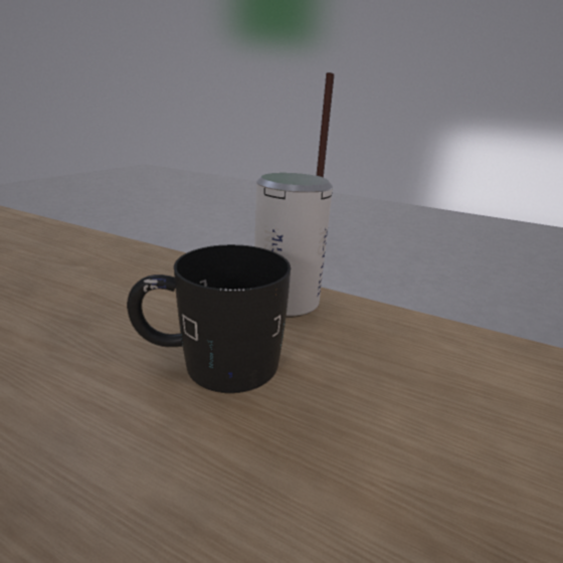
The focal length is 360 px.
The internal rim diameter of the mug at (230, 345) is 2.9 in.
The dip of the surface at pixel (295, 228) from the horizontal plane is 90 deg.
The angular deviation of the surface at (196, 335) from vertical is 3 deg.
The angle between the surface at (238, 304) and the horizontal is 90 deg.
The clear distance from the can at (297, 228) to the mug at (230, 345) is 1.3 in.
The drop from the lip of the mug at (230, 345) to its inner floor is 2.9 in.
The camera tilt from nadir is 64 deg.
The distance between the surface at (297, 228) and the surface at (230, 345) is 4.7 in.
